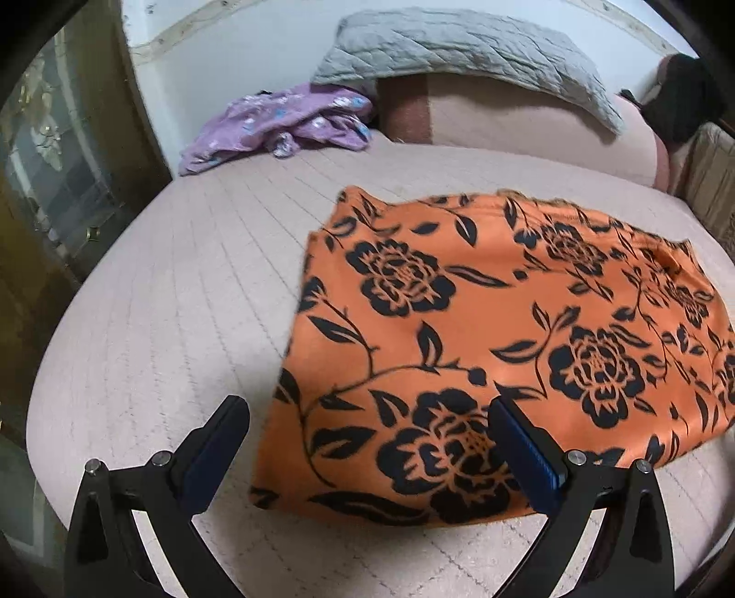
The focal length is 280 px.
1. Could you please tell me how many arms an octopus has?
An octopus has eight arms.
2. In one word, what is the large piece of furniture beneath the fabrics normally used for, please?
Sleeping
3. How far back from the lens is the orange garment at 482,341, in cm? Round it.
16 centimetres
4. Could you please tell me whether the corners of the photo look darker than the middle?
Yes, the corners of the photo are noticeably darker than the middle.
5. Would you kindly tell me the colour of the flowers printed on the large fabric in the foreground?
The printed flowers are black.
